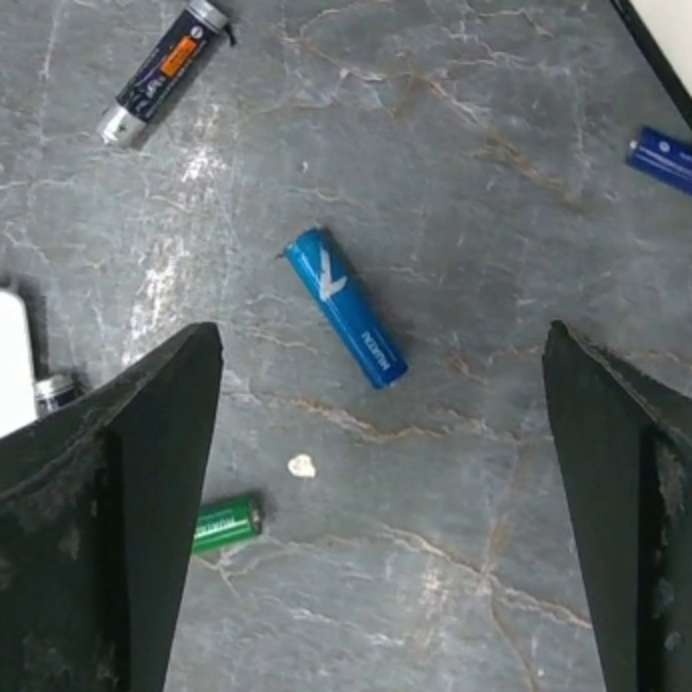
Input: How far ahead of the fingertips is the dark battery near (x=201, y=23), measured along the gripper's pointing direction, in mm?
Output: roughly 81 mm
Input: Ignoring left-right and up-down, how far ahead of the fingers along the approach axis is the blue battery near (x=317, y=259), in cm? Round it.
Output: roughly 4 cm
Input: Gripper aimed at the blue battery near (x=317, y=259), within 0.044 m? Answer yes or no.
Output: yes
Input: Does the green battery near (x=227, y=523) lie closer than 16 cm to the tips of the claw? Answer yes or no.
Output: yes
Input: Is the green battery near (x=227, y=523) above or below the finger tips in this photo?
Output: below
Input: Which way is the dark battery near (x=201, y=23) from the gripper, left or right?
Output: left
